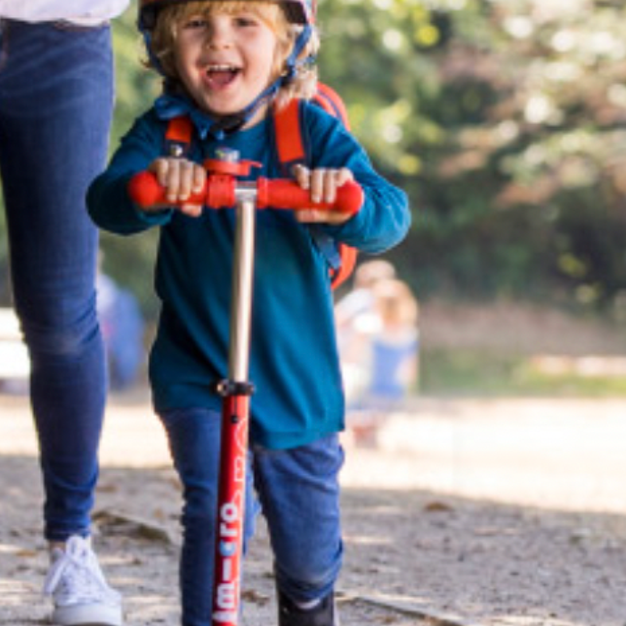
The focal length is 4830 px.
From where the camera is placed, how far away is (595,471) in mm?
34724

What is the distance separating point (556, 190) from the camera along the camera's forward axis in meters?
72.7

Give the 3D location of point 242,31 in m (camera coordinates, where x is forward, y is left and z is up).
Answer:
(8.61, 0.12, 0.50)

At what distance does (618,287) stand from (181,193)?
67.9 m

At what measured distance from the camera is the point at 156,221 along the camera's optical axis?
8.36 m

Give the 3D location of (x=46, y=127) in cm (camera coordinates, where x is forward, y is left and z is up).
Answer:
(1074, 59, 41)

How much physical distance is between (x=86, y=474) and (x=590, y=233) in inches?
2560

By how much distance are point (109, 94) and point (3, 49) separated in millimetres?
345

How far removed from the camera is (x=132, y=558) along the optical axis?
14.0 metres

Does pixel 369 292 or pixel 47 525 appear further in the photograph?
pixel 369 292

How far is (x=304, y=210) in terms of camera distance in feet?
26.7

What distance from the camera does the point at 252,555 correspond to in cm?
1424

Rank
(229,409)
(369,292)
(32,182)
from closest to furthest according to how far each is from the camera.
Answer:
1. (229,409)
2. (32,182)
3. (369,292)

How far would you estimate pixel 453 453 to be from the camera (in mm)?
38229

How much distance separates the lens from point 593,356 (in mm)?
72529

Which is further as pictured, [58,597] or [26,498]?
[26,498]

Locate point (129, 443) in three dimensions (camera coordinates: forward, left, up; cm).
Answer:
(2774, 105, -75)

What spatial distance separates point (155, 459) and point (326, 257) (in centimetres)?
1273

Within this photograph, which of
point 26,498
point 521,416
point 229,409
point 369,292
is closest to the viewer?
point 229,409

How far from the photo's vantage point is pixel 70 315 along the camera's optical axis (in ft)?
36.2

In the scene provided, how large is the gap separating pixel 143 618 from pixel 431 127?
4760 cm

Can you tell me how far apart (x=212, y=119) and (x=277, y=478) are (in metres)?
0.66

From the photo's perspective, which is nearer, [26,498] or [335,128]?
[335,128]
